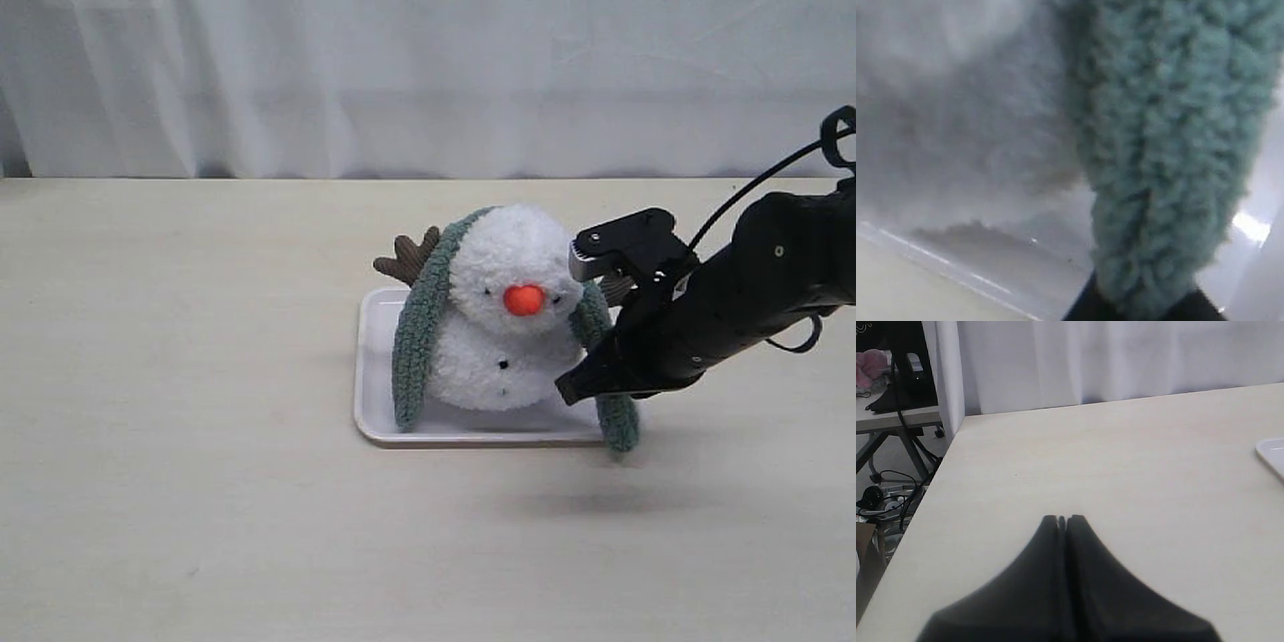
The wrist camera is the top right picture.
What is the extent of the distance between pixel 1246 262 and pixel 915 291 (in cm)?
10.4

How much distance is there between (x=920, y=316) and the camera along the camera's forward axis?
0.630 ft

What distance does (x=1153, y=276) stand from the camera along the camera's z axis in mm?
93

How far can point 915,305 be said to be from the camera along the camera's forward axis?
0.193m

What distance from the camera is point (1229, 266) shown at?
0.186 metres

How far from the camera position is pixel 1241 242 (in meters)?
0.186

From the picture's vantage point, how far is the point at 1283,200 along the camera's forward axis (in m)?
0.187

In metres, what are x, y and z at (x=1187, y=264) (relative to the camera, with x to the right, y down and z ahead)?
(0.019, 0.016, 0.094)

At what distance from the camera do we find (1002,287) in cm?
19.1

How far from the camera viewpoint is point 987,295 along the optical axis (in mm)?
191

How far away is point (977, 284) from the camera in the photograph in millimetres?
192

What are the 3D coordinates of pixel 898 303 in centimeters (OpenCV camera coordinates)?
(-5.3, 4.4, 19.3)

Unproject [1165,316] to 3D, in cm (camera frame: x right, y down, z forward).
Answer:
(1.5, 2.4, 9.2)
